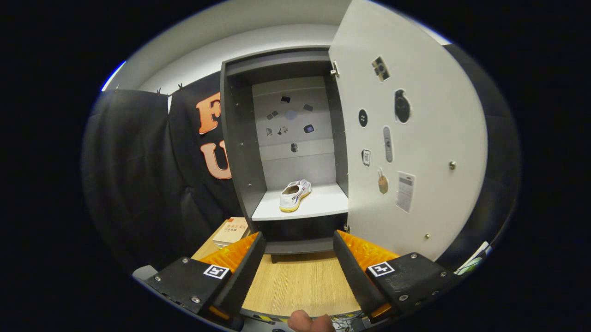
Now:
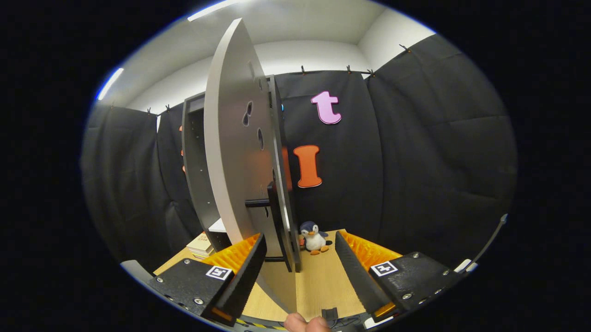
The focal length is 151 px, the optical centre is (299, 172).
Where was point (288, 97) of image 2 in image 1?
hidden
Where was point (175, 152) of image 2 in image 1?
[191, 132]
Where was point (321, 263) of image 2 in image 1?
hidden
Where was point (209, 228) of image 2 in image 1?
[252, 216]
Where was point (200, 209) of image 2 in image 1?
[241, 192]
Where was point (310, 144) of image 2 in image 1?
hidden
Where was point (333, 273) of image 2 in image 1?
hidden
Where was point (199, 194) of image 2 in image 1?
[241, 175]
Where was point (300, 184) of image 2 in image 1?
hidden
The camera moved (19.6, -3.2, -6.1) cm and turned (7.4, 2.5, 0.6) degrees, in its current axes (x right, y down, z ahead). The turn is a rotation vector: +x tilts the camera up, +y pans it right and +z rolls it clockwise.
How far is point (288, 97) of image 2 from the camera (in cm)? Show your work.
Match in image 1: hidden, so can't triangulate
Depth ≈ 95.8 cm
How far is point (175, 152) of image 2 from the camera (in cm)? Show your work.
Match in image 1: (191, 132)
Lens distortion: too large to triangulate
Depth ≈ 95.8 cm
